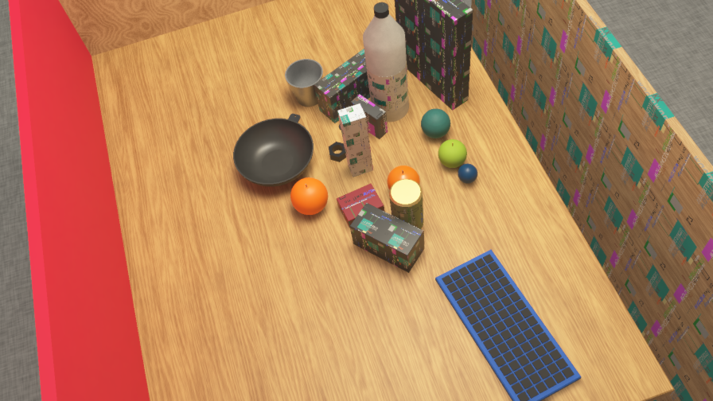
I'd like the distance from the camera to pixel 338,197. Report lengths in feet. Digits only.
5.0
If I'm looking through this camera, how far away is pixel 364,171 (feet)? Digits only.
5.2
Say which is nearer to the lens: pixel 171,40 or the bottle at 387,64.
bottle at 387,64
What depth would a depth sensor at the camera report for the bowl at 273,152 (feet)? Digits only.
5.4
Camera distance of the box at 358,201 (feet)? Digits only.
5.0
